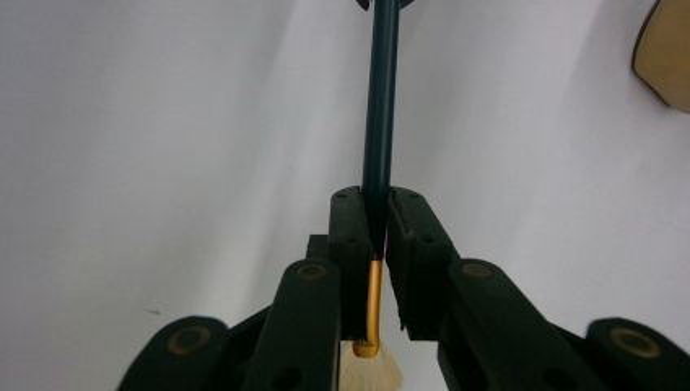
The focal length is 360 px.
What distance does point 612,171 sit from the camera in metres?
0.202

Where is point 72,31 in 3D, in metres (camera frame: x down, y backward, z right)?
(-0.058, -0.125, -0.097)

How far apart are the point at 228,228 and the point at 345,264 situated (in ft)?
0.303

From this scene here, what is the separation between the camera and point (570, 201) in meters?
0.197

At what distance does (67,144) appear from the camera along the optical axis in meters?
0.130

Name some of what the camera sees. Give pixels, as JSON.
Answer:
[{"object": "brush handle", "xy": [379, 105]}]

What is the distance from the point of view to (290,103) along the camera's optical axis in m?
0.149

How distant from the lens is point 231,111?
0.470ft

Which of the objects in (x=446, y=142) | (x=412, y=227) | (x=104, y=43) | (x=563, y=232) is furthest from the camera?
(x=563, y=232)

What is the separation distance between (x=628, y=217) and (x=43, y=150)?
0.966 ft

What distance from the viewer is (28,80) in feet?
0.407

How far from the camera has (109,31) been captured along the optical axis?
12.8cm

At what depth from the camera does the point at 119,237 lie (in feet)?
0.459

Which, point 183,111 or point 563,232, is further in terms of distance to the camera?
point 563,232

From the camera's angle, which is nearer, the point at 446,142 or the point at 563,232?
the point at 446,142

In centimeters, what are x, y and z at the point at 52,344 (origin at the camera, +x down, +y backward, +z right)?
(5.9, -14.0, -11.6)

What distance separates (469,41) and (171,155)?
0.142 meters

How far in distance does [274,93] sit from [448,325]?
0.375 ft
